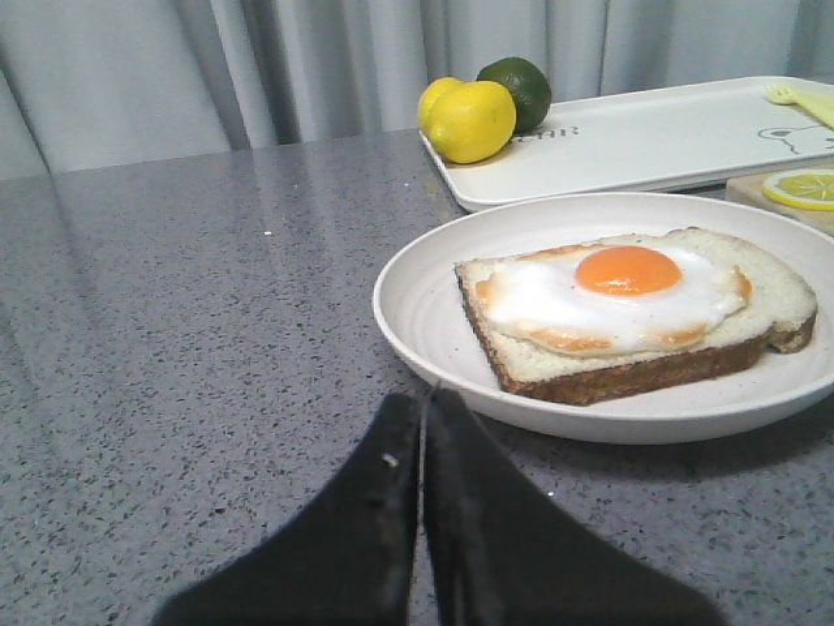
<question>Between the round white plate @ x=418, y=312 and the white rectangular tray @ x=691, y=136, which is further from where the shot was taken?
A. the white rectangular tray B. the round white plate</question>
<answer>A. the white rectangular tray</answer>
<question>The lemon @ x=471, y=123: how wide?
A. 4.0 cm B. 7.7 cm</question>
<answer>B. 7.7 cm</answer>
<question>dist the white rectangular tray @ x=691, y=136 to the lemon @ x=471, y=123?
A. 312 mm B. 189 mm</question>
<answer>B. 189 mm</answer>
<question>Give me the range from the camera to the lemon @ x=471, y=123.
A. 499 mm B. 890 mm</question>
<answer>A. 499 mm</answer>
